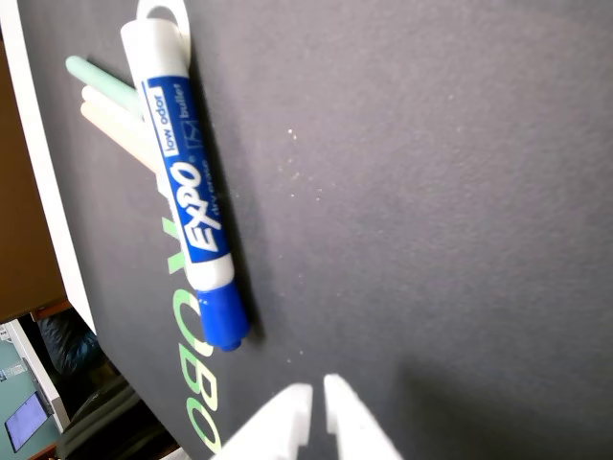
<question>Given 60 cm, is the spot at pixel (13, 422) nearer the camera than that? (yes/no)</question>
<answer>no</answer>
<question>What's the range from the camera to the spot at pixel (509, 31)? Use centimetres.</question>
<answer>5.8 cm</answer>
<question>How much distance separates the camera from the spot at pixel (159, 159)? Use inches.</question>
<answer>4.5 in</answer>
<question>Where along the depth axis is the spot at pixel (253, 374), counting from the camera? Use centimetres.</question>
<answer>15.2 cm</answer>
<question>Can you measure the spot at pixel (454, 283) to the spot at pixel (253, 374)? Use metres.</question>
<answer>0.108 m</answer>
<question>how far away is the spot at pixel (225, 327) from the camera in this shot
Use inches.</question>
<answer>5.0 in</answer>
